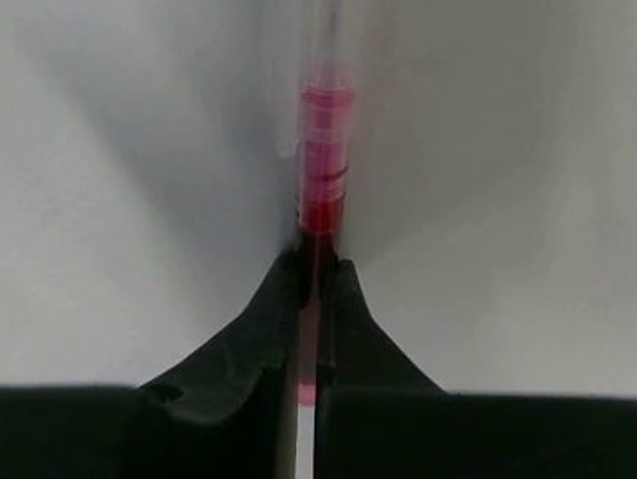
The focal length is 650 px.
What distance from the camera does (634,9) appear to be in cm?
9.9

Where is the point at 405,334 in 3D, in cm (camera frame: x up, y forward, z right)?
(-2.5, 17.4, 2.3)

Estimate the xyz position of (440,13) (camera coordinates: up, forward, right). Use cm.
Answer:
(3.5, 9.8, 1.9)

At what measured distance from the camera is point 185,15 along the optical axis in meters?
0.10

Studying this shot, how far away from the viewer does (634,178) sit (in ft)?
0.43

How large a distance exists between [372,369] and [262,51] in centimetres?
5.2

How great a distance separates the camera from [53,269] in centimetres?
14.1

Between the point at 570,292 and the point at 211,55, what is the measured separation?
0.364 feet

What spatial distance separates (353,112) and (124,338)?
89 mm

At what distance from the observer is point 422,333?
174mm

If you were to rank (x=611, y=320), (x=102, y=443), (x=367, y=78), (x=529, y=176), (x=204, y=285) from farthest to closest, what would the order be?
(x=611, y=320), (x=204, y=285), (x=529, y=176), (x=367, y=78), (x=102, y=443)

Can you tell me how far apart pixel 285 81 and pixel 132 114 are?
27mm

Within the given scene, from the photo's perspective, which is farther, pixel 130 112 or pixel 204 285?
pixel 204 285

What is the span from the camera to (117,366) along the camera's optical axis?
176 millimetres

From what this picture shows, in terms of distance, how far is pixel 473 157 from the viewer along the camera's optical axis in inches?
4.85

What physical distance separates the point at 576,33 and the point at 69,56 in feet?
0.27

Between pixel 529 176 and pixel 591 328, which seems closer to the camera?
pixel 529 176

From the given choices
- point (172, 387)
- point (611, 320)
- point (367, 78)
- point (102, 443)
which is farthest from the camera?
point (611, 320)

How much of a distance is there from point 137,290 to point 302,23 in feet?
0.26

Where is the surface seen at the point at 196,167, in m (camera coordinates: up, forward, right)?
(0.014, 0.120, -0.023)

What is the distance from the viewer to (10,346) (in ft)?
0.54

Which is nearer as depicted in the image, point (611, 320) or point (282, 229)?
point (282, 229)

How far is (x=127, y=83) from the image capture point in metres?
0.10
